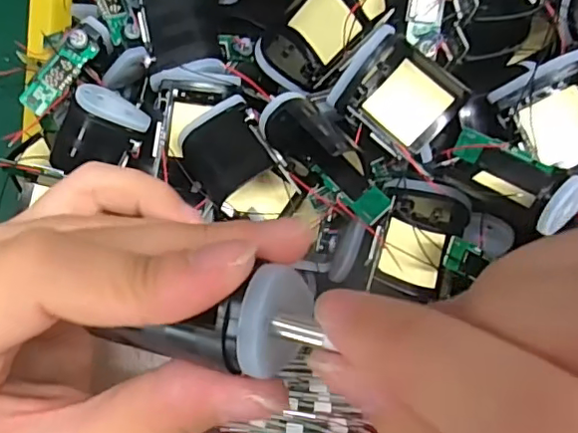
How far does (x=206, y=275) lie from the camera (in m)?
0.098

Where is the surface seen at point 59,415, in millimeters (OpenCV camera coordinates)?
(-50, 43, 114)

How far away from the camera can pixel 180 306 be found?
0.098 m

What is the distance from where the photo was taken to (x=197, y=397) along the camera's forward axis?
0.108 m

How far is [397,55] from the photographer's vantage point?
235 millimetres

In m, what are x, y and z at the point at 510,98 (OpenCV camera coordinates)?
(0.085, -0.046, 0.239)

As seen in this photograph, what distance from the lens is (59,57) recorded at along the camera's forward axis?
0.808 ft

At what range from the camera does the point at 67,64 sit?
9.75 inches

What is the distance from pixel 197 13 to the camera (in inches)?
10.28

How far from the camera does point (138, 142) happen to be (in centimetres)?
25.9

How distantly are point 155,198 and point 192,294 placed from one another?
48 millimetres

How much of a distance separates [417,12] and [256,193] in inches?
3.94

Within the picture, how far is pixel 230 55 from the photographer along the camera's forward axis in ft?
0.891

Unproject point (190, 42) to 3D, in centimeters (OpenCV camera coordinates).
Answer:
(-4.7, -8.1, 26.0)

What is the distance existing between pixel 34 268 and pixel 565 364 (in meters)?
0.082

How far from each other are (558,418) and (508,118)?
7.44 inches
